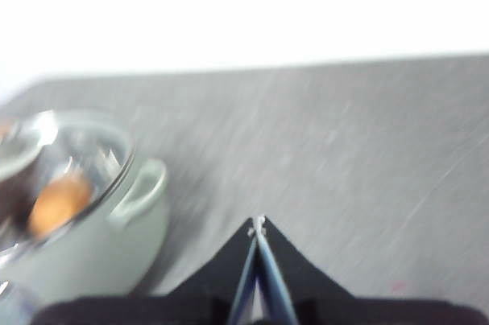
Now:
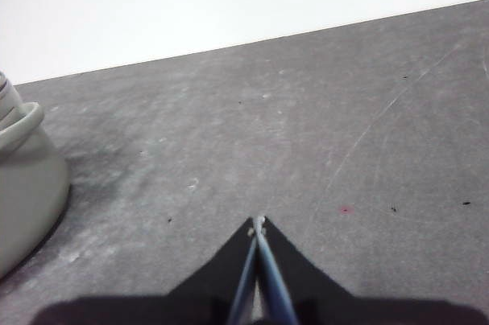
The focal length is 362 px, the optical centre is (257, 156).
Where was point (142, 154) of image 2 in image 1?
[221, 187]
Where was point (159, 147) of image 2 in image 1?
[236, 180]
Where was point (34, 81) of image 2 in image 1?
[112, 73]
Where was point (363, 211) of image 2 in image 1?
[416, 289]
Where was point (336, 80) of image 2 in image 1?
[399, 129]
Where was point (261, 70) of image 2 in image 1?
[327, 101]
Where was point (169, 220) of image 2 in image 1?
hidden
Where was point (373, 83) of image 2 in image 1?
[435, 141]
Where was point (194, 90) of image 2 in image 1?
[263, 116]
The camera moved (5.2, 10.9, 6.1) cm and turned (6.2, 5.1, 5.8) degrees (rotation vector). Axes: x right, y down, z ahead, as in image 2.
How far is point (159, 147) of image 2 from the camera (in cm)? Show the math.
In image 1: (236, 180)
Lens distortion: small
With the camera's turn undone = (236, 180) rotated by (-6.2, -5.1, -5.8) degrees = (208, 224)
Parallax in y = 224 - 147 = 77 px
Pixels from centre = 224 - 156 = 68 px
Depth = (focal length × move down - pixels from centre × move ahead) / parallax = (362 × 10.9 - 68 × 6.1) / 77 = (3945.8 - 414.8) / 77 = 3531 / 77 = 45.9 cm
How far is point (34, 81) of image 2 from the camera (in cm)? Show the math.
In image 1: (112, 73)
Lens distortion: small
With the camera's turn undone = (112, 73) rotated by (-6.2, -5.1, -5.8) degrees = (70, 128)
Parallax in y = 128 - 81 = 47 px
Pixels from centre = 128 - 156 = -28 px
Depth = (focal length × move down - pixels from centre × move ahead) / parallax = (362 × 10.9 - (-28) × 6.1) / 47 = (3945.8 - (-170.8)) / 47 = 4116.6 / 47 = 87.6 cm
